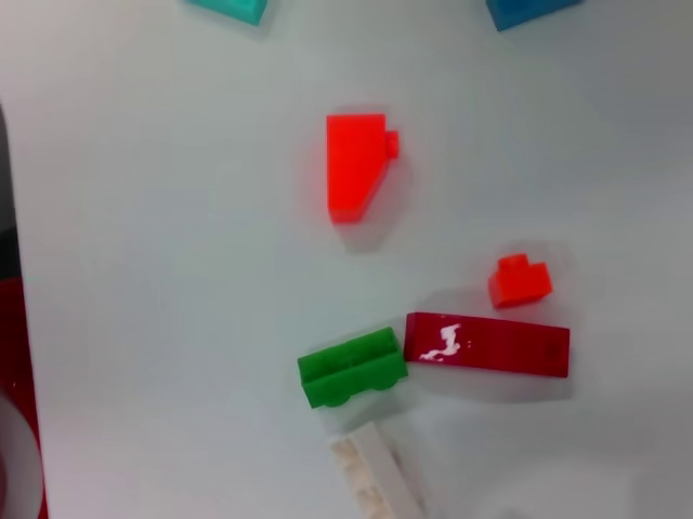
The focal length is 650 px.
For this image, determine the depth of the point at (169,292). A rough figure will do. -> 21 cm
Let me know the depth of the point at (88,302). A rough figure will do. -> 21 cm
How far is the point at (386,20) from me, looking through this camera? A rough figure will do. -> 23 cm
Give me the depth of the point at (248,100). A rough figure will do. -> 22 cm
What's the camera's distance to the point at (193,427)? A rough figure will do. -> 20 cm
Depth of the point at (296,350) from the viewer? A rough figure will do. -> 21 cm
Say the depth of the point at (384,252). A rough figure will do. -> 21 cm
